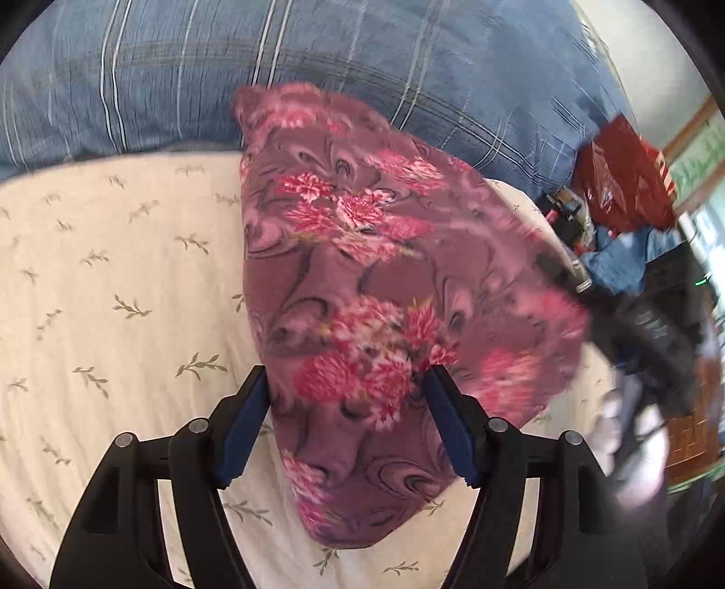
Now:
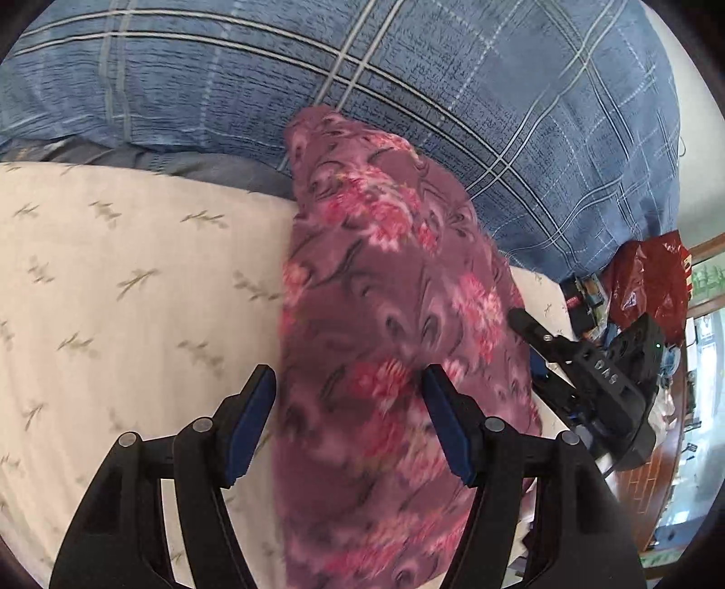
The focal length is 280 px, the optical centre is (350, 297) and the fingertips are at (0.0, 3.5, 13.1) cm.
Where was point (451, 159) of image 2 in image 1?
[367, 97]
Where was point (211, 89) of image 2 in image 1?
[180, 94]
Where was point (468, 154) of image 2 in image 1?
[379, 90]
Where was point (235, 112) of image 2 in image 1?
[200, 106]
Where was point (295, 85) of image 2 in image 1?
[236, 77]
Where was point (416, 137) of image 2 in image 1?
[333, 87]
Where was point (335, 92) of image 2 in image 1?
[263, 74]
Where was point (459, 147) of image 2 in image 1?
[369, 85]
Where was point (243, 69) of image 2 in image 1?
[199, 75]
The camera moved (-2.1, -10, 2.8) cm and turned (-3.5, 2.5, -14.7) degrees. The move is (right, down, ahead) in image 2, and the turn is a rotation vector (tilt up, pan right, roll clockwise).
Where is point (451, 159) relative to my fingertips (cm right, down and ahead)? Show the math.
Same point in image 1: (367, 97)
Lens distortion: too large to triangulate
Estimated depth ≈ 20.3 cm
Right of the camera ≈ 8.5 cm
Down from the camera ≈ -11.6 cm
Offset = (right, down, depth) - fingertips = (8.5, -11.6, 20.3) - (0.0, 3.5, 13.1) = (8.5, -15.1, 7.2) cm
Would the fingertips close on that exact spot? no
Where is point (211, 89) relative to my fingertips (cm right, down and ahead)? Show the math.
Same point in image 1: (180, 94)
Lens distortion: too large to triangulate
Estimated depth ≈ 12.5 cm
Right of the camera ≈ -8.9 cm
Down from the camera ≈ -13.3 cm
Offset = (right, down, depth) - fingertips = (-8.9, -13.3, 12.5) - (0.0, 3.5, 13.1) = (-8.9, -16.8, -0.6) cm
Would the fingertips close on that exact spot? no
